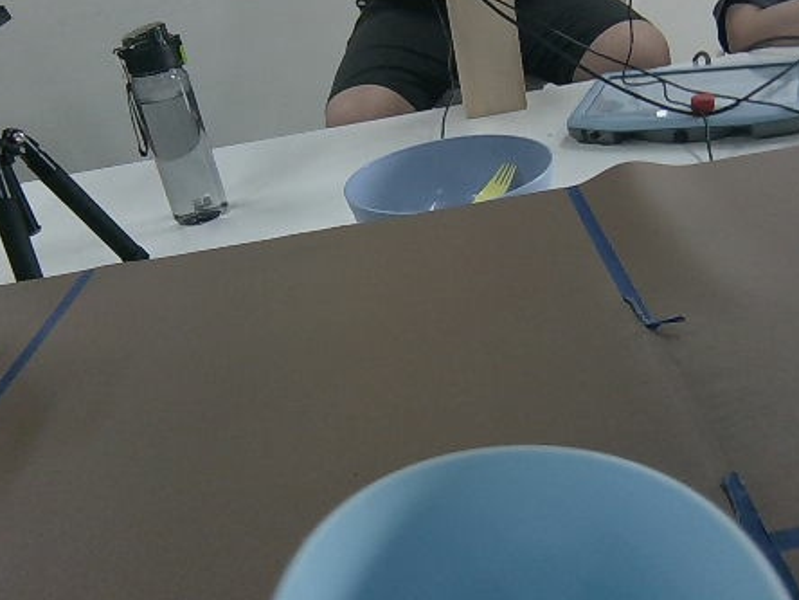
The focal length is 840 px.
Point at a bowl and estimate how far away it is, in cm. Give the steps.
Pixel: (430, 175)
Endpoints: (344, 192), (550, 153)
Span in the image = sqrt((550 - 344)^2 + (192 - 153)^2) = 210 px
Actual span ≈ 19.6 cm
Distance from the camera = focal length * actual span / span in the image = 840 * 19.6 / 210 = 78.4 cm
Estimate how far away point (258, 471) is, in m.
0.416
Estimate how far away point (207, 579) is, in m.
0.355
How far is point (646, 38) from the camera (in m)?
1.363
